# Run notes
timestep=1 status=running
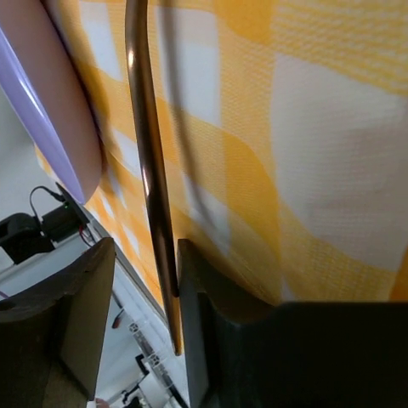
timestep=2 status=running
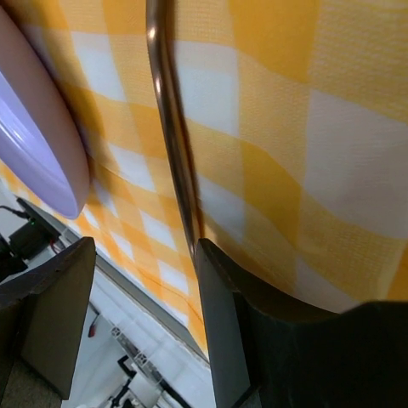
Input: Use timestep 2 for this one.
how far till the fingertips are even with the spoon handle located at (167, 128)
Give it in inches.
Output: 0.5 inches
